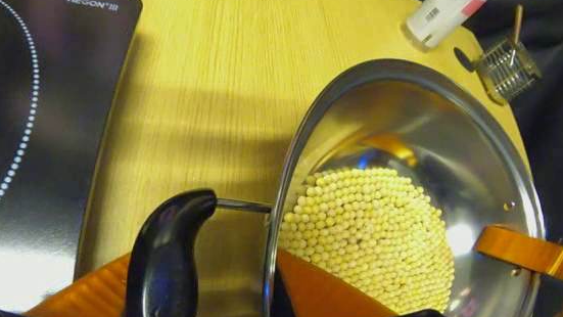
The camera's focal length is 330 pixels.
How far off is pixel column 185, row 178 from whoever took this picture?
[A] 10.1 centimetres
[B] 18.7 centimetres
Answer: B
Pixel column 37, row 56 is how far from the camera?
[A] 11.8 centimetres
[B] 6.7 centimetres
Answer: A
how much further is pixel column 292, row 99 than pixel column 423, row 86 from the cam
[A] 9.0 centimetres
[B] 15.3 centimetres
[C] 26.1 centimetres
[D] 5.3 centimetres
Answer: D
How far off is pixel column 426, row 8 from whoever took this picture?
[A] 36.6 centimetres
[B] 17.7 centimetres
Answer: A
